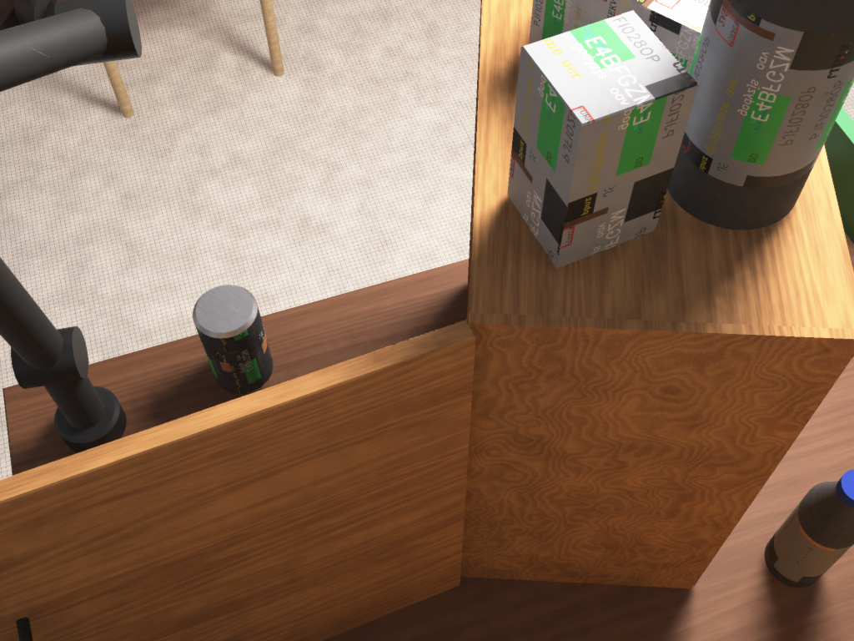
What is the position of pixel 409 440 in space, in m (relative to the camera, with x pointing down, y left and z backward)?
(0.080, 0.011, -0.642)

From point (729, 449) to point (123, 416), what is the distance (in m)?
0.641

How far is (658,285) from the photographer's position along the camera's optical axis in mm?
586

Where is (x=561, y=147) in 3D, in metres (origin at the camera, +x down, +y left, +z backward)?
(-0.094, -0.073, -0.522)

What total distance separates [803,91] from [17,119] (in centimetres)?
220.2

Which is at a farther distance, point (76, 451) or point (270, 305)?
point (270, 305)

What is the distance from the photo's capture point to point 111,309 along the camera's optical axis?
2.023 meters

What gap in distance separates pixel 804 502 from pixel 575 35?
524mm

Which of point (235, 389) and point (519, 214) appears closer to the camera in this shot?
point (519, 214)

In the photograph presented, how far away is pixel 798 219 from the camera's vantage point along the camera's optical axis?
2.011 ft

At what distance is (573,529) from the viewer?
0.832 metres

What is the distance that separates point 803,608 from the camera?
93.0cm

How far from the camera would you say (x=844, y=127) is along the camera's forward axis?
113.6 cm

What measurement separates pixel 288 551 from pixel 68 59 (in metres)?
0.410

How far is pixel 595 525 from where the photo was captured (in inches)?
32.33

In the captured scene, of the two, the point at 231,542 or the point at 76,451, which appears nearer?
the point at 231,542

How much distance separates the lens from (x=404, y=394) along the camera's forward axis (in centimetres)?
58.9

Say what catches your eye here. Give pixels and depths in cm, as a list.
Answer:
- box (596, 135): 50.3 cm
